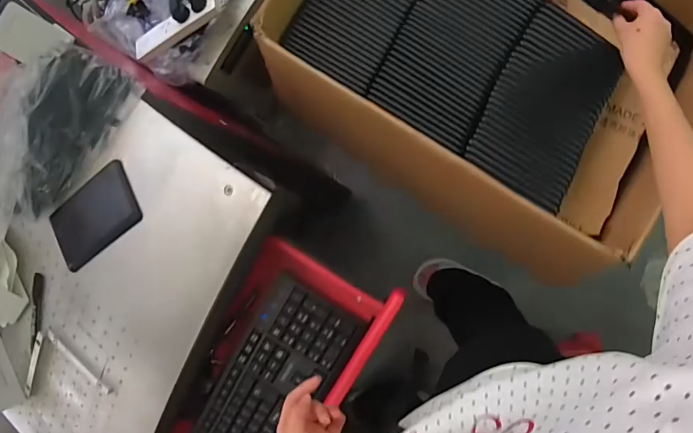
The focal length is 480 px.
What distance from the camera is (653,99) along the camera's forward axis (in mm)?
384

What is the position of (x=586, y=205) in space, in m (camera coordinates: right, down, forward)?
(0.365, -0.014, 0.670)

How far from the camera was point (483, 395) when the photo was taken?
1.267ft

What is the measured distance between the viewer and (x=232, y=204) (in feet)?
1.80

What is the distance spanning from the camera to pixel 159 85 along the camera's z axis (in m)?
0.90

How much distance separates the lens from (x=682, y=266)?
0.898 feet

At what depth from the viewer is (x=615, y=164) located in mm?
668

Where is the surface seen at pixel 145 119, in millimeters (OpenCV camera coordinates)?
(-263, -116, 570)

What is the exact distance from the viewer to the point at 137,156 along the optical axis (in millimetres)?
576

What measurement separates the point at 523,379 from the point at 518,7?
54.7 cm

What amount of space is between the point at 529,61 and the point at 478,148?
162 mm

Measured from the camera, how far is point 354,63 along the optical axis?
0.70 m

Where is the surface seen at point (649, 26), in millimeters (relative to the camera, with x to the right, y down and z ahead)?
(325, -207, 415)

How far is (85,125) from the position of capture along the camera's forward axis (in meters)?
0.55
